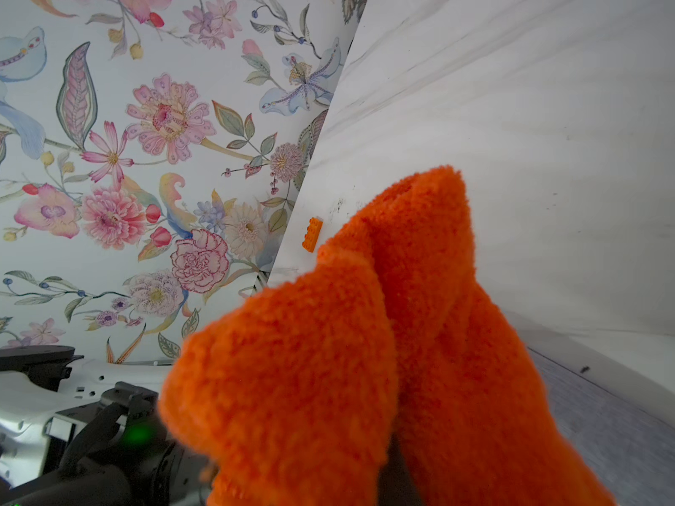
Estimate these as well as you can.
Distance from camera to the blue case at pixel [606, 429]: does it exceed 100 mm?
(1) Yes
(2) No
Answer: 1
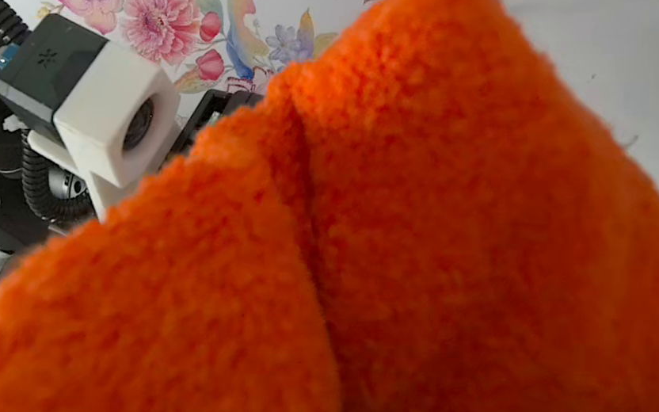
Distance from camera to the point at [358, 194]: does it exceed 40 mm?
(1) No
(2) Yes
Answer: 2
